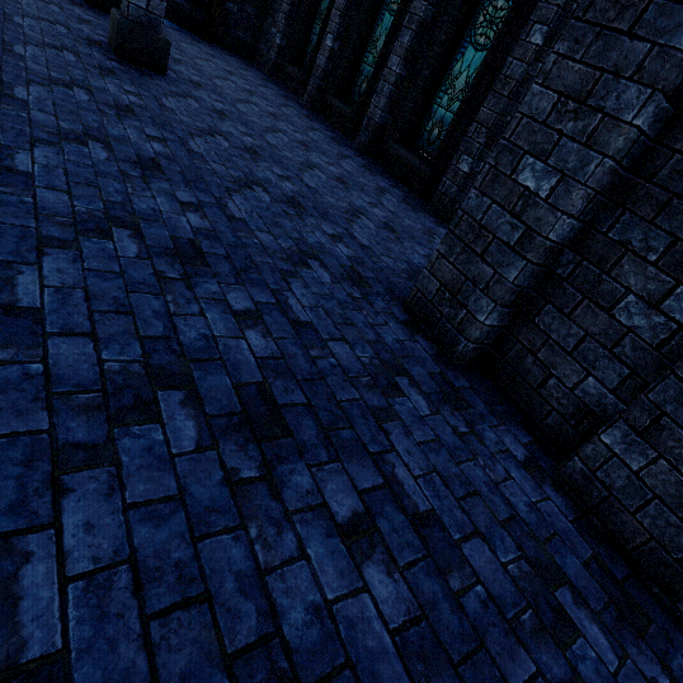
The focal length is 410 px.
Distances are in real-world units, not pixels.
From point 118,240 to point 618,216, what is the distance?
3252 millimetres

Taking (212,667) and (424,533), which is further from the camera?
(424,533)

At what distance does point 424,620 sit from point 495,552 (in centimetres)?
60

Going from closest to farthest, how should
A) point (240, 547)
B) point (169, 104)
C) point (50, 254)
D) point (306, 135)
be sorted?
point (240, 547)
point (50, 254)
point (169, 104)
point (306, 135)

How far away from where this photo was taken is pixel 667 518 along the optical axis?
2.11 m

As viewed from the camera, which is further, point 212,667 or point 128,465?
point 128,465

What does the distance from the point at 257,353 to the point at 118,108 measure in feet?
13.1

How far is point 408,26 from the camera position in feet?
27.2

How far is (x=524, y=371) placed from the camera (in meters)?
3.10

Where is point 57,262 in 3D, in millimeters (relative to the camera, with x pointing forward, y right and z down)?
(2320, -1530, -422)

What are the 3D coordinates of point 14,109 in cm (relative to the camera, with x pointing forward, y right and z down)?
(359, -267, -189)

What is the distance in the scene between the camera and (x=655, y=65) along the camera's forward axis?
7.35 ft

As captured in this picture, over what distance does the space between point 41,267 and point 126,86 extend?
4.48 meters

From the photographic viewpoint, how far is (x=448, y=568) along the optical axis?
5.74ft

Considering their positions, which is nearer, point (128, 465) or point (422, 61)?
point (128, 465)

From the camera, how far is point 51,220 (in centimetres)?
260

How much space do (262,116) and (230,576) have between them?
8214 mm

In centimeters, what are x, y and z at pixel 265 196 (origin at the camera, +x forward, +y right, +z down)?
(454, -80, -156)

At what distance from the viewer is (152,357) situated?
2.05 m

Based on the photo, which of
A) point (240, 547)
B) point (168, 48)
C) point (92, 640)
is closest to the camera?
point (92, 640)

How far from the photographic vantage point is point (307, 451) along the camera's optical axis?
77.3 inches

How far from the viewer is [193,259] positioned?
291cm

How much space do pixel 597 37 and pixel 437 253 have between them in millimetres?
1655
